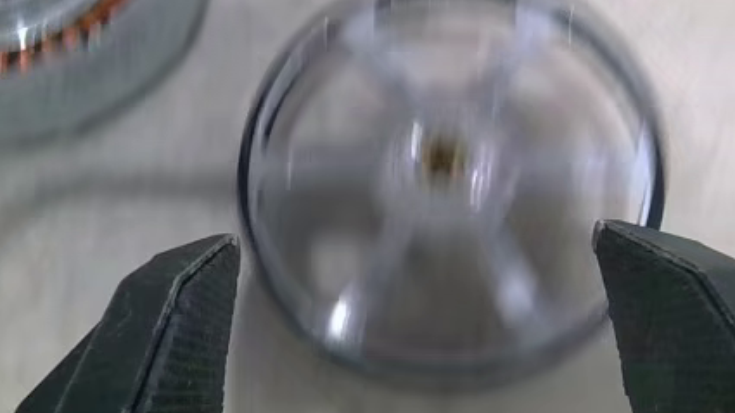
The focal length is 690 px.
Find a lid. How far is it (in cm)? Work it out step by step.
Pixel: (445, 133)
Edge pixels: (241, 175), (661, 175)
Size in pixels = 661 - 241 = 420 px
Actual size ~ 9.0 cm
Depth = focal length * actual size / size in pixels = 690 * 9.0 / 420 = 14.8 cm
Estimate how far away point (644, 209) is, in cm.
14.0
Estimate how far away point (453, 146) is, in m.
0.145
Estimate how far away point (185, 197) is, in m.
0.155
